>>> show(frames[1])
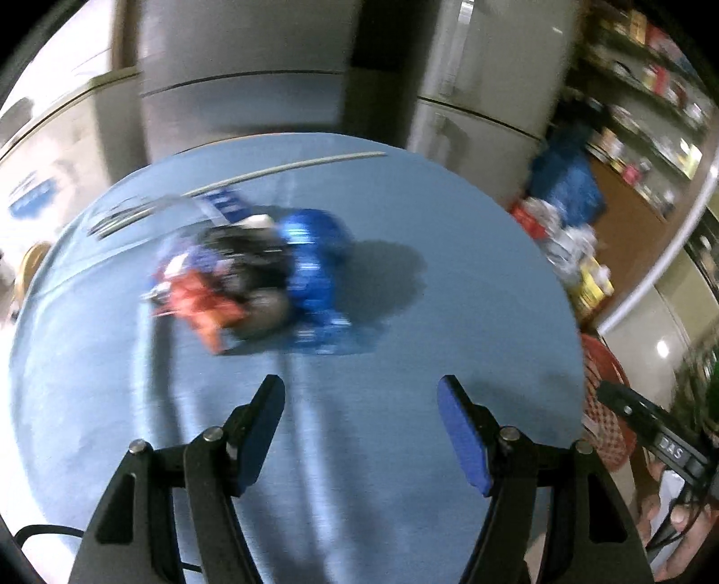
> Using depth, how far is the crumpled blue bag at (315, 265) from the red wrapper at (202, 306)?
Approximately 9.1 cm.
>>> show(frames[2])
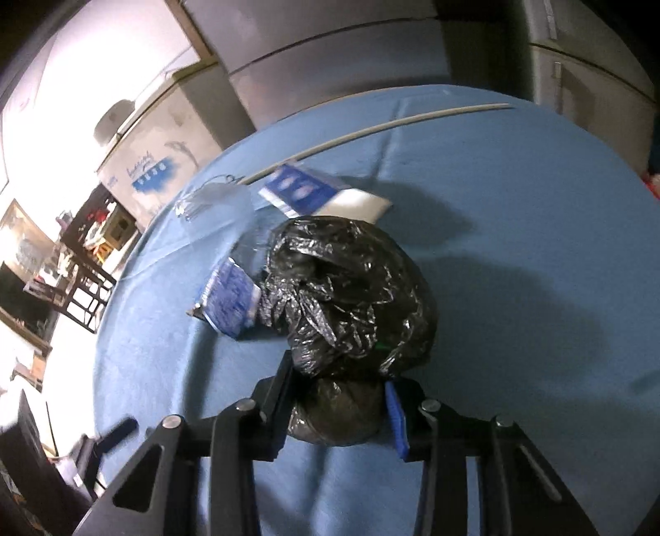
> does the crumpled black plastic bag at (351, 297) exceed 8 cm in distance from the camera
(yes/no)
Yes
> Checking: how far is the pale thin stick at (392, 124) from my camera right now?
The camera is 28.3 cm from the pale thin stick at (392, 124).
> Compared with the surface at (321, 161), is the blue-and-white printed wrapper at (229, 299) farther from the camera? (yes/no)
No
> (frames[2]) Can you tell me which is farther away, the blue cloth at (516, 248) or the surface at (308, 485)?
It would be the blue cloth at (516, 248).
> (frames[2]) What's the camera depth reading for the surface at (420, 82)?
Approximately 41.4 cm.
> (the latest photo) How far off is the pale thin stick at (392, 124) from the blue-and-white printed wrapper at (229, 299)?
I'd say 30.0 cm.
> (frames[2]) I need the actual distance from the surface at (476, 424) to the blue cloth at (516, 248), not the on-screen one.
The distance is about 13.4 cm.
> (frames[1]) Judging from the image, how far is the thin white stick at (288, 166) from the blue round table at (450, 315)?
Just about 36.3 cm.
